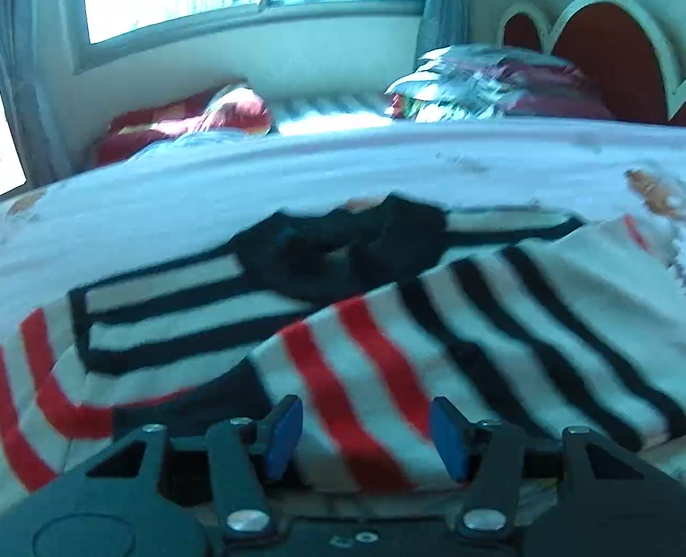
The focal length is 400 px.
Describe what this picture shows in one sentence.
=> A striped sweater in white, black and red lies on a light-colored bed in front of a dark gripper, with folded fabrics and a window in the background.
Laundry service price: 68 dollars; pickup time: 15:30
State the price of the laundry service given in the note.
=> The laundry service price is 68 dollars.
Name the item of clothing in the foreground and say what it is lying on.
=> A striped sweater on a bed.
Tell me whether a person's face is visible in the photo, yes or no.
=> No, no face is visible.
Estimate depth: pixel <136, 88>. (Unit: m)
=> 1.440
